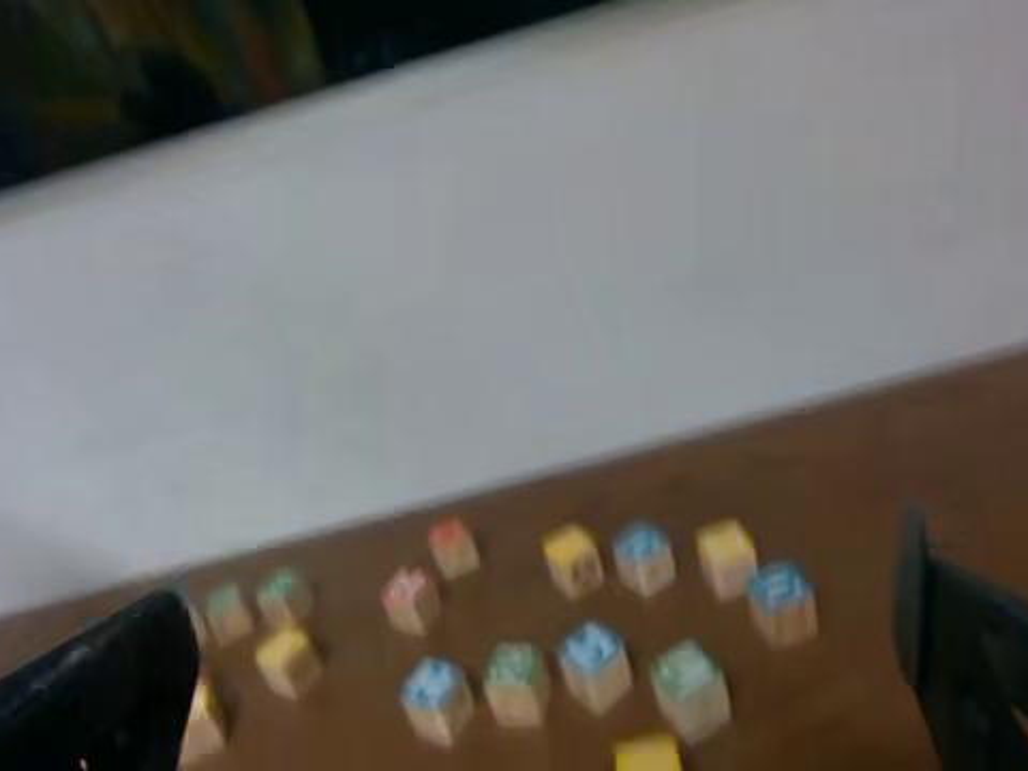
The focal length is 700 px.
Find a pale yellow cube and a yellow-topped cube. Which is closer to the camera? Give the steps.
Pale yellow cube: at (729, 557), depth ~ 45.7 cm
Yellow-topped cube: at (570, 549), depth ~ 50.9 cm
Comparison: 45.7 < 50.9
Closer: pale yellow cube
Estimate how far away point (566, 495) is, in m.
0.634
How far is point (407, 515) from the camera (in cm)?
67.6
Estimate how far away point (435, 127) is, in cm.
56.4
